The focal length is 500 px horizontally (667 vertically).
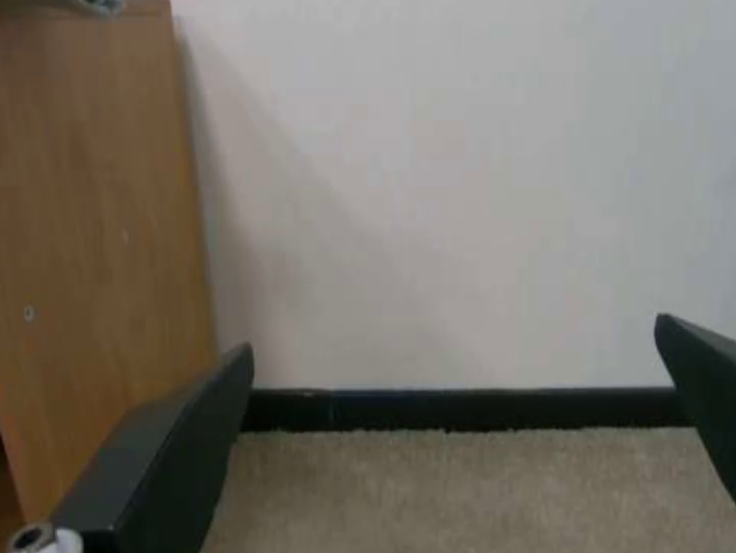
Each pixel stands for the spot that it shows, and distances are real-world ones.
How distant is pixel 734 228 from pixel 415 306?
42.0 cm

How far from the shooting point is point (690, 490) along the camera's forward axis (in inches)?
23.44

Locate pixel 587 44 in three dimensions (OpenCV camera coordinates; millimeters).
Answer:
(252, -200, 550)

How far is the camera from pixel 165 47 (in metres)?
0.559

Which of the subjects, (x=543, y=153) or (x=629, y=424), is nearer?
(x=543, y=153)

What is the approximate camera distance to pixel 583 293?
0.637 m

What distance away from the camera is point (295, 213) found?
640 millimetres

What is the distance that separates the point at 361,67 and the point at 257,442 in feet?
1.335

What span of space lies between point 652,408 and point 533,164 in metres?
0.331

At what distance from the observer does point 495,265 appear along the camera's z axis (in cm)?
63.7

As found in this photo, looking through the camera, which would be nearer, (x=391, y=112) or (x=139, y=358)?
(x=139, y=358)

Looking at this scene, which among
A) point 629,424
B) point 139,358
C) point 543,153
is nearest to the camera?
point 139,358

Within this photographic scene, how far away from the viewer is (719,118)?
1.830 ft

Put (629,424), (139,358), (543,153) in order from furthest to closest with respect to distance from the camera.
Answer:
(629,424)
(543,153)
(139,358)

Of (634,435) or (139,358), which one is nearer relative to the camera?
(139,358)

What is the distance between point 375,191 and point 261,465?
12.37 inches

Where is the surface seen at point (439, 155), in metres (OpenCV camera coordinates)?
(0.089, -0.111, 0.603)

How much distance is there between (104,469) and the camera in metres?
0.087

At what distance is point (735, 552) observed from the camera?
0.524 meters

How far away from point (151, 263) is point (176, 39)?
20.1 centimetres

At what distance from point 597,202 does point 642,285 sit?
112 mm

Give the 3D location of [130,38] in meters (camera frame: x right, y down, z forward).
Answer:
(-0.220, -0.166, 0.489)

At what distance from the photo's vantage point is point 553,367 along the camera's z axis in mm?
672
